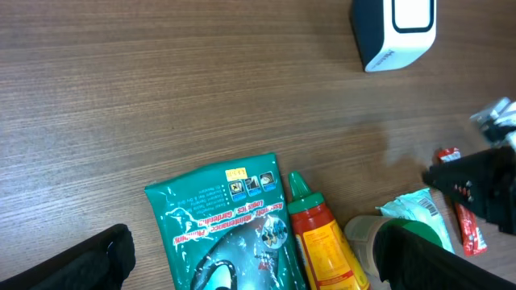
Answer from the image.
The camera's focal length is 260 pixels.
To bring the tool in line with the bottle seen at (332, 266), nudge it right.
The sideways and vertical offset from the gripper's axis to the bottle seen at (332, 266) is 73 millimeters right and 146 millimeters down.
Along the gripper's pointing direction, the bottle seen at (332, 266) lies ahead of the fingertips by 106 millimeters.
